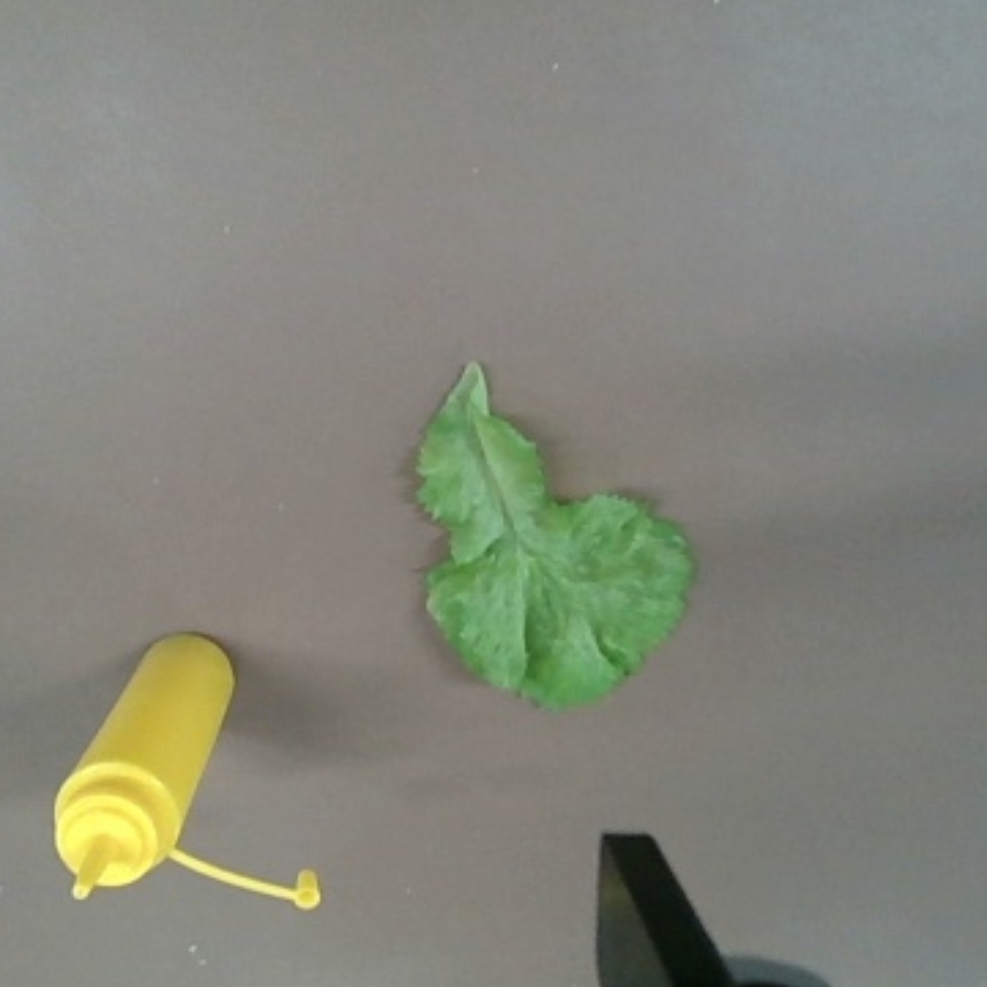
To list the yellow squeeze bottle at (127,794) after the green lettuce leaf when naming things across the image from one edge to the other, which edge, right or left, do you begin at?
Answer:
right
If the arm picks up objects in order from the left of the image to the right, which does it grab first, the yellow squeeze bottle at (127,794) or the green lettuce leaf?
Answer:
the yellow squeeze bottle
If this photo were turned upside down, which would then appear higher in it: the green lettuce leaf or the yellow squeeze bottle at (127,794)?
Answer:
the yellow squeeze bottle
With scissors working up from the picture's bottom, which of the green lettuce leaf or the yellow squeeze bottle at (127,794) do they reach first?
Answer:
the yellow squeeze bottle
